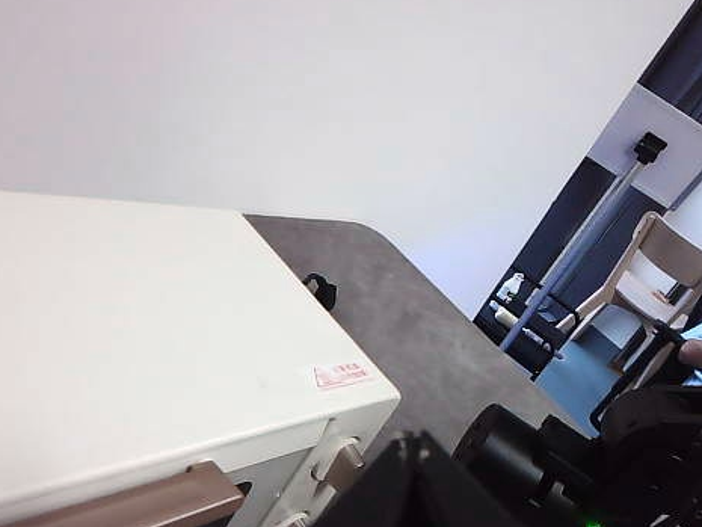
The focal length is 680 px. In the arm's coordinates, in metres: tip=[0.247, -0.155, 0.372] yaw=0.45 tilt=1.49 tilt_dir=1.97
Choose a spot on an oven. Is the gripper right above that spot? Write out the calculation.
Oven: pixel (101, 346)
Going straight down, the gripper lands: below the picture
Gap right in the picture ~ -0.096 m
Gap up in the picture ~ 0.191 m
Picture right, in the arm's axes = (cos(yaw), sin(yaw)) = (cos(0.45), sin(0.45)) = (0.900, 0.435)
Picture up, in the arm's axes = (-sin(yaw), cos(yaw)) = (-0.435, 0.900)
Move = gap right * picture right + gap up * picture up = -0.096 * (0.900, 0.435) + 0.191 * (-0.435, 0.900) = (-0.169, 0.130) m
Target = tip + move = (0.247, -0.155) + (-0.169, 0.130) = (0.078, -0.025) m
Distance to move = sqrt((-0.169)**2 + 0.130**2) = 0.213 m
Lined up (within 0.02 m)? 0.213 >= 0.02, so no
